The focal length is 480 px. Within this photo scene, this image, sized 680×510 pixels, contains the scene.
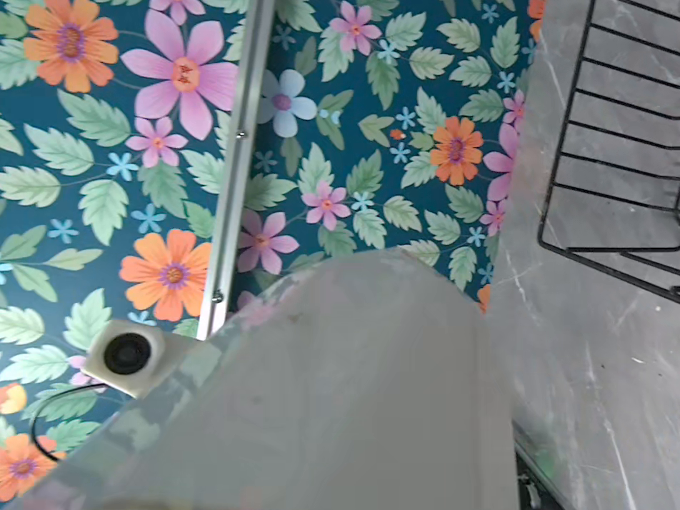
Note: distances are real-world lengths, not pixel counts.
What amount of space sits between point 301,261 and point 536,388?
0.405m

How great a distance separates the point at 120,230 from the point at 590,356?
634 millimetres

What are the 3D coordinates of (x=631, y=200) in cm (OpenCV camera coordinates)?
(27.2, -5.0, 40.0)

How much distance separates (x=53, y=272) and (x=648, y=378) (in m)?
0.742

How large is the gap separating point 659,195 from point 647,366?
0.154 m

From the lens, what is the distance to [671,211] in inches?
14.27

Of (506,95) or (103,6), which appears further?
(506,95)

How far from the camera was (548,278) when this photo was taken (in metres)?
0.571

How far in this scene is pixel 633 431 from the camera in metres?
0.390

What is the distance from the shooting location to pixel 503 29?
2.503ft

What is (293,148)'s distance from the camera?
77.2 cm

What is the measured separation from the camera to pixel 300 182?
0.780 meters

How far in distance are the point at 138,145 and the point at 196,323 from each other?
241 millimetres

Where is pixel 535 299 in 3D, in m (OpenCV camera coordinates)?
(0.256, 0.056, 0.595)

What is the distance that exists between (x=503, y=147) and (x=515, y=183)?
0.400 feet

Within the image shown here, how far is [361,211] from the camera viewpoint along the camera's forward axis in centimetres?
79.6

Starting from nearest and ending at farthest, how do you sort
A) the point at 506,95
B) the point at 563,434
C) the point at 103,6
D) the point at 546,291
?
the point at 563,434
the point at 546,291
the point at 103,6
the point at 506,95

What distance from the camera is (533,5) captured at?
0.759m

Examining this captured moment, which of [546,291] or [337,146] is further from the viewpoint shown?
[337,146]

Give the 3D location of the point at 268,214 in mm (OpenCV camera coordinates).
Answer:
(-93, -56, 785)

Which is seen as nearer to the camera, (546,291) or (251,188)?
(546,291)

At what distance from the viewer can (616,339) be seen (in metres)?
0.428

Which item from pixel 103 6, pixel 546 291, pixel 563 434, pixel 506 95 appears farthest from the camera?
pixel 506 95
